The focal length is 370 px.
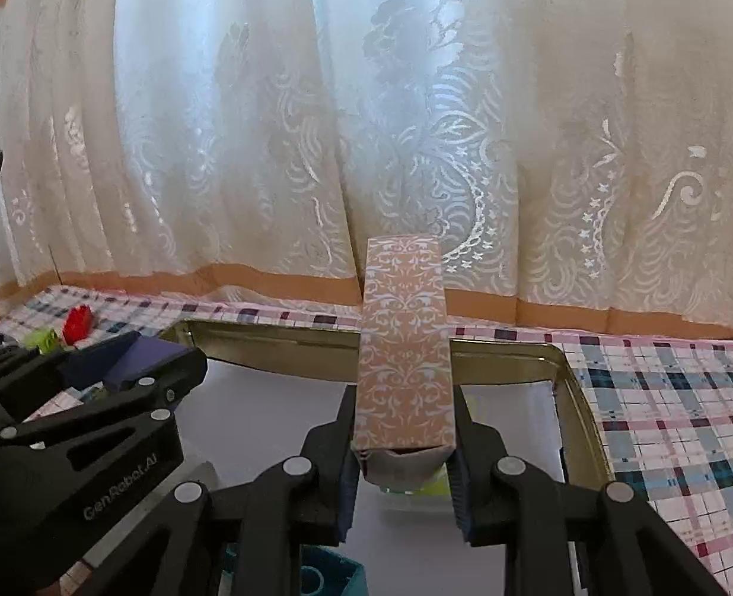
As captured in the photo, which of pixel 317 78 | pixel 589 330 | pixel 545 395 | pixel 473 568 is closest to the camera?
pixel 473 568

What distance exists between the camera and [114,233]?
41.3 cm

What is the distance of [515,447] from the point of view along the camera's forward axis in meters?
0.19

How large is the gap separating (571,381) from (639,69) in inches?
9.81

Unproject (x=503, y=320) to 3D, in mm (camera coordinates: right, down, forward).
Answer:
(130, 21, 329)

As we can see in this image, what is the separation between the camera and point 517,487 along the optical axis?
65 millimetres

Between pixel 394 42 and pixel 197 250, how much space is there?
314 millimetres

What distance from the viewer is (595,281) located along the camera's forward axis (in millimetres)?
286

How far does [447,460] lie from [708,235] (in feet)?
1.10

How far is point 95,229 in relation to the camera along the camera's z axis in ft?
1.40

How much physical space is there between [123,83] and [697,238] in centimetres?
61.1

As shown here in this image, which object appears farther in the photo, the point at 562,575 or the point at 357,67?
the point at 357,67

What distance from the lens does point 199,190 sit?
1.243 ft

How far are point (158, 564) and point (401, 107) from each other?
1.015 feet

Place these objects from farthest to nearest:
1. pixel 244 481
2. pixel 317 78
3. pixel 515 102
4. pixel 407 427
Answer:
pixel 317 78 → pixel 515 102 → pixel 244 481 → pixel 407 427

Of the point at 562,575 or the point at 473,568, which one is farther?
the point at 473,568

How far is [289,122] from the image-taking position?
283mm

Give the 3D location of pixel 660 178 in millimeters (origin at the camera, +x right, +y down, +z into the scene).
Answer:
(242, -102, 218)

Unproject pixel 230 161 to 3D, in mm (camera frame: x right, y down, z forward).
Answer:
(-144, -142, 344)

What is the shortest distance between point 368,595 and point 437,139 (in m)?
0.30

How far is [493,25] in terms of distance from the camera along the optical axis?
207mm

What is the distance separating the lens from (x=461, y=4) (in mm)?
203

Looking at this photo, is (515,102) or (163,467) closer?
(163,467)
